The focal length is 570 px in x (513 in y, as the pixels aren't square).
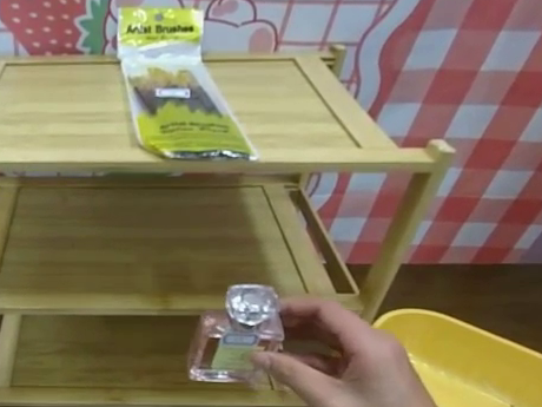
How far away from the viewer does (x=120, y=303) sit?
43.9cm

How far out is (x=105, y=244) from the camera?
19.87 inches

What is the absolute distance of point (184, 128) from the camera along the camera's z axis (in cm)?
39.0

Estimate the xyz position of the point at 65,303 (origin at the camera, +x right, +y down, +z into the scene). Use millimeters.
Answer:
(-156, 85, 425)

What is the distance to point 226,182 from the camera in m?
0.63

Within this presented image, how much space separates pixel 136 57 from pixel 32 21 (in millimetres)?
103

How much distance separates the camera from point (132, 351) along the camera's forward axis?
22.62 inches

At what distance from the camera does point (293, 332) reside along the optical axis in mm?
419

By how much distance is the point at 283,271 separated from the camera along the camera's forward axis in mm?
510

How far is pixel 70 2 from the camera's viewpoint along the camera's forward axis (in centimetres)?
50.1

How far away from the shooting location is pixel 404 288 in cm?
77.2

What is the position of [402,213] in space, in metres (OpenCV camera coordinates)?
(0.084, 0.010, 0.439)

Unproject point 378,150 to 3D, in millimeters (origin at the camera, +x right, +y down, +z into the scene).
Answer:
(64, -35, 415)
